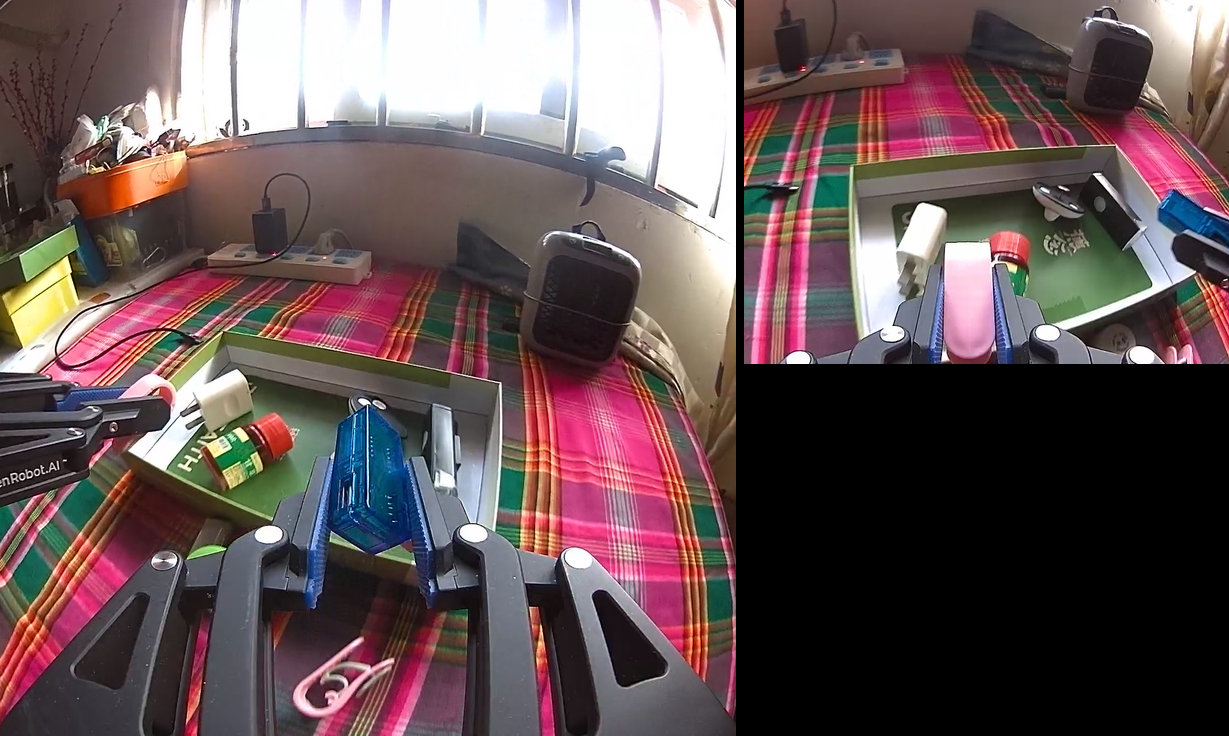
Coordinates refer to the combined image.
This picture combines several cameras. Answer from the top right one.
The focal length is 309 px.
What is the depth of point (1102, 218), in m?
0.244
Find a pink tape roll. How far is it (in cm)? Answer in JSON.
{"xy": [967, 299], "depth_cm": 10.3}
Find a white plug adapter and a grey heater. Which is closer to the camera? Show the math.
White plug adapter: pixel (922, 240), depth: about 17.9 cm
Grey heater: pixel (1108, 67), depth: about 34.1 cm
Depths: 17.9 < 34.1
Closer: white plug adapter
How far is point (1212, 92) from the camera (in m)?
0.439
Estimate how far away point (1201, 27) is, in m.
0.406
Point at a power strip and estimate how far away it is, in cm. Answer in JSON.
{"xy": [815, 75], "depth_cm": 34.7}
